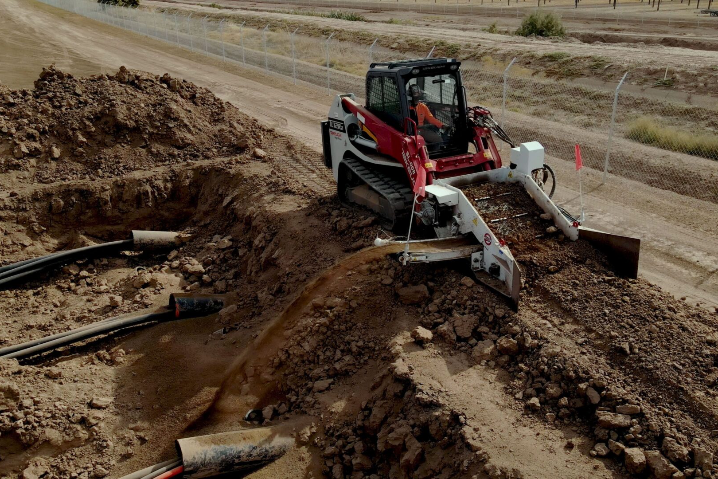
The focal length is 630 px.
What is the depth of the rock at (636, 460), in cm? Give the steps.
Edges: (635, 447), (635, 474)
True size: about 23.8 cm
Size in the image = 474 - 447 = 27 px
Depth = focal length * true size / size in the image = 630 * 23.8 / 27 = 555.3 cm
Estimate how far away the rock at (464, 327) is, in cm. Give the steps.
Edges: (452, 322), (478, 322)
True size: about 30.9 cm
Size in the image = 478 - 452 = 26 px
Depth = focal length * true size / size in the image = 630 * 30.9 / 26 = 748.7 cm
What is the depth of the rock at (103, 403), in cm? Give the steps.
Edges: (90, 401), (111, 401)
True size: about 27.1 cm
Size in the image = 111 - 90 = 21 px
Depth = focal length * true size / size in the image = 630 * 27.1 / 21 = 813.0 cm
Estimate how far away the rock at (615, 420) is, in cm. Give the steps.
Edges: (595, 414), (631, 420)
True size: about 33.8 cm
Size in the image = sqrt((631 - 595)^2 + (420 - 414)^2) = 36 px
Depth = focal length * true size / size in the image = 630 * 33.8 / 36 = 591.5 cm
